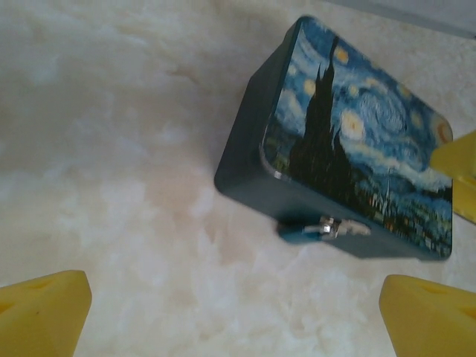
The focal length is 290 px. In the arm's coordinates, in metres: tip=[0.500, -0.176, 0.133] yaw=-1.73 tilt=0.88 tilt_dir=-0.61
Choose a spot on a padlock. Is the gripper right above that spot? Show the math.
Padlock: pixel (323, 230)
Where the gripper would land: (153, 281)
Offset right in the picture: about 0.103 m
Offset up in the picture: about 0.034 m
Picture right, in the arm's axes = (cos(yaw), sin(yaw)) = (cos(-1.73), sin(-1.73)) = (-0.159, -0.987)
Picture up, in the arm's axes = (-sin(yaw), cos(yaw)) = (0.987, -0.159)
Move = offset right * picture right + offset up * picture up = 0.103 * (-0.159, -0.987) + 0.034 * (0.987, -0.159) = (0.017, -0.107) m
Goal = tip + move = (0.500, -0.176) + (0.017, -0.107) = (0.517, -0.283) m
Length of the move = sqrt(0.017^2 + (-0.107)^2) = 0.108 m
Lined up (within 0.02 m)? 0.108 >= 0.02, so no
